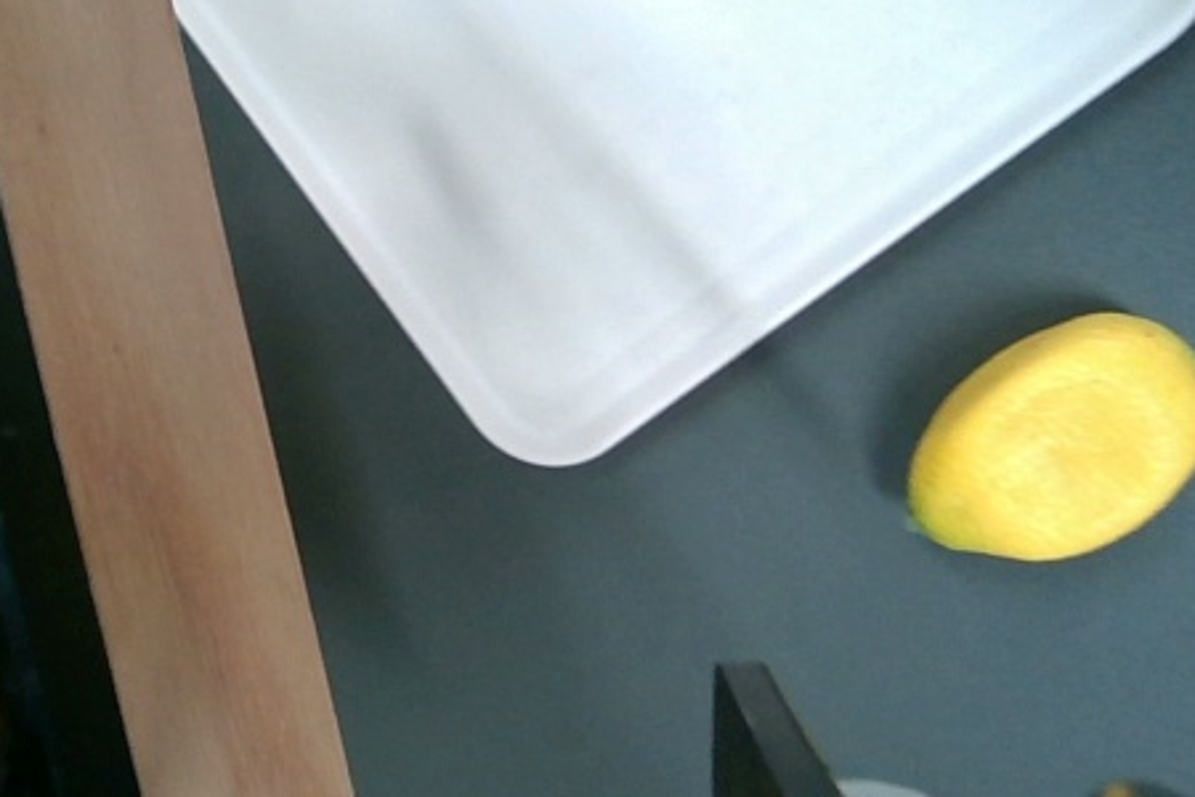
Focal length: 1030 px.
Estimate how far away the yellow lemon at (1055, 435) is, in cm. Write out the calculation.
True size ≈ 5.9 cm
Edge pixels: (1018, 343), (1099, 545)
Size in the image = √((1099 - 1018)² + (545 - 343)²) = 218 px
Depth = focal length · true size / size in the image = 1030 · 5.9 / 218 = 27.9 cm
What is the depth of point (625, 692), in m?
0.377
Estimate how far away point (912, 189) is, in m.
0.316
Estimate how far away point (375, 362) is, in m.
0.395
